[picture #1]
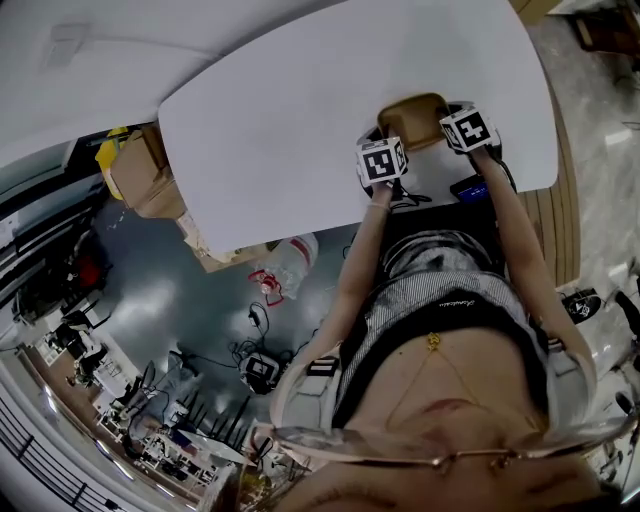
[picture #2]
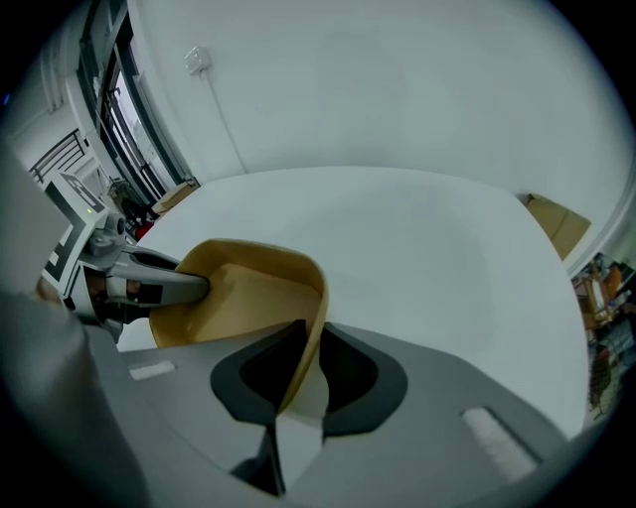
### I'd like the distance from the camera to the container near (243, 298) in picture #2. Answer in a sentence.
The container near (243, 298) in picture #2 sits 14.5 cm from the camera.

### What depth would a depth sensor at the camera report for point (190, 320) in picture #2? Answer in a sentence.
Looking through the camera, point (190, 320) in picture #2 is about 13.6 cm away.

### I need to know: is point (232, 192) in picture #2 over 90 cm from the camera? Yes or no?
No.

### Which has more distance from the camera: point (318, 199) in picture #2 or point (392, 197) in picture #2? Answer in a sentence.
Of point (392, 197) in picture #2 and point (318, 199) in picture #2, the more distant from the viewpoint is point (318, 199) in picture #2.

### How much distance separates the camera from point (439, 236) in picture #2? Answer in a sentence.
From where the picture was taken, point (439, 236) in picture #2 is about 14.9 cm away.

